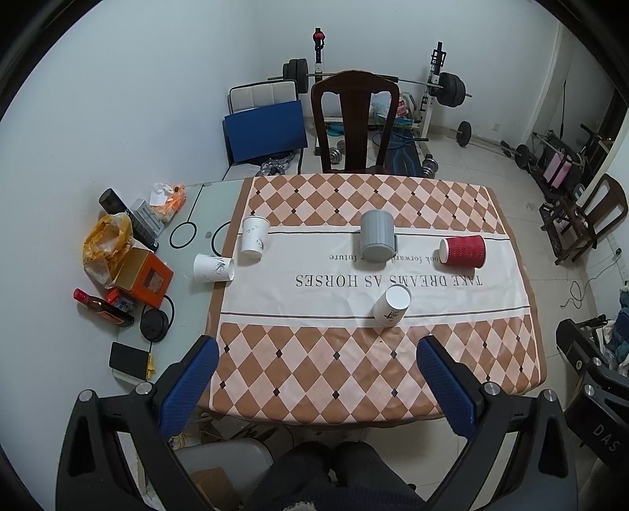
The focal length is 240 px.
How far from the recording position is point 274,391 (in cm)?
40.6

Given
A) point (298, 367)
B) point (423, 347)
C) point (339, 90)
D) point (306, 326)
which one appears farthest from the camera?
point (339, 90)

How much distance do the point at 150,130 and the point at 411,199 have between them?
0.806m

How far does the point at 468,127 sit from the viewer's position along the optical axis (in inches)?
68.23

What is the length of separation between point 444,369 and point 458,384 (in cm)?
1.1

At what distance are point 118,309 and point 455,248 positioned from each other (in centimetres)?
80.6

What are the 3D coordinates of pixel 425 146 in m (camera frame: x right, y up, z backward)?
(0.966, 1.055, -1.804)

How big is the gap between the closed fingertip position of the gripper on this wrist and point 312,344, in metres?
0.341

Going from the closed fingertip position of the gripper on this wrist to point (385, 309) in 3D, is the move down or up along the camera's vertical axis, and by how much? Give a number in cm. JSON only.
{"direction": "down", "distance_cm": 4.5}

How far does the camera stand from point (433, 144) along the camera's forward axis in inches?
74.67

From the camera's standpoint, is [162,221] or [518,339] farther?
[162,221]

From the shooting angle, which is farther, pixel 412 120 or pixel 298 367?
pixel 412 120

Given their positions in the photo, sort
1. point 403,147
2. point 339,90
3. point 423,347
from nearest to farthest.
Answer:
point 423,347
point 339,90
point 403,147

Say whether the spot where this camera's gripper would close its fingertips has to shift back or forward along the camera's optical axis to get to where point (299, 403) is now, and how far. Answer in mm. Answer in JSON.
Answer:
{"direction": "forward", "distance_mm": 263}

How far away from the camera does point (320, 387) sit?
40.7cm

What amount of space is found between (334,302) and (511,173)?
99.90 inches

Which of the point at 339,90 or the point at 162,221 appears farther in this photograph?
the point at 339,90

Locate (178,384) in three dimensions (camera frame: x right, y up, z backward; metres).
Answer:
(-0.052, -0.045, -0.072)

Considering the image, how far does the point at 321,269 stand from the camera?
52.7 cm

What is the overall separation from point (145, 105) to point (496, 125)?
2911 mm

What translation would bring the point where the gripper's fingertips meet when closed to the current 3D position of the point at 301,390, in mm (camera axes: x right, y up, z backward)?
(-28, -198, -275)

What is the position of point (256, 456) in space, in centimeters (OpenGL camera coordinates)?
(-17.6, -56.1, -52.8)

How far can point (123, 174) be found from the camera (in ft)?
1.488

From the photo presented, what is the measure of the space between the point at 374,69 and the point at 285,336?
2142 mm

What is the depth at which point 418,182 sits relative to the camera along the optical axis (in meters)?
0.651

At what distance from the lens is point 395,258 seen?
1.743 feet

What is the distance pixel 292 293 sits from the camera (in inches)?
19.85
